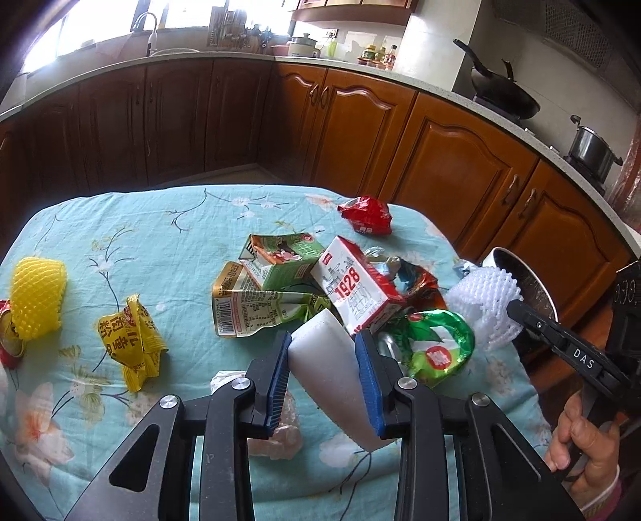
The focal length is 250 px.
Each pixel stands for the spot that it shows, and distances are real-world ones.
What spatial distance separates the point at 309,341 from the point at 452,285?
13.06 inches

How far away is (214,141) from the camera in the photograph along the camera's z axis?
119.0 centimetres

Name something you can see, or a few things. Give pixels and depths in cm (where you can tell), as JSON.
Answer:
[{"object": "floral tablecloth", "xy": [160, 240], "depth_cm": 29.2}, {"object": "flattened green carton", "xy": [280, 256], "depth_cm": 23.1}, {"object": "red-and-white carton", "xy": [356, 289], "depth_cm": 20.1}, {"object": "yellow wrapper", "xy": [132, 344], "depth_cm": 14.7}, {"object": "yellow foam net", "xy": [38, 296]}, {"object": "white foam block", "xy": [327, 372], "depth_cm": 10.2}]

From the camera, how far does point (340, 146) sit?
3.308 feet

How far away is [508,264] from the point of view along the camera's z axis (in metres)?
0.464

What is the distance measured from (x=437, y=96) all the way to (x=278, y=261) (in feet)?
2.703

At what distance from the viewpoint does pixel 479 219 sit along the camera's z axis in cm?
72.0

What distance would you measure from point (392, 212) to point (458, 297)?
27.5 centimetres

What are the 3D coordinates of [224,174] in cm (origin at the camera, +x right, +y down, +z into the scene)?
(-59.4, -59.0, 133.7)

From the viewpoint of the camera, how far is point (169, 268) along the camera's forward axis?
26.4 centimetres

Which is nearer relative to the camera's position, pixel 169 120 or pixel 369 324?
pixel 369 324

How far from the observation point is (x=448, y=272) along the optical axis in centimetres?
38.5

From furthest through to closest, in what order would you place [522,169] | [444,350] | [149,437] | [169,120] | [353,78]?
[169,120] → [353,78] → [522,169] → [444,350] → [149,437]

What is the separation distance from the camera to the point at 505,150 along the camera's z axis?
0.554m

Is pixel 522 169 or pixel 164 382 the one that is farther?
pixel 522 169

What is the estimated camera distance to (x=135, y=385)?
5.94 inches

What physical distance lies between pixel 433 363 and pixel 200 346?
213mm

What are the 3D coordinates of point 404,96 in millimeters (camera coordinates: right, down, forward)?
(289, -633, 706)
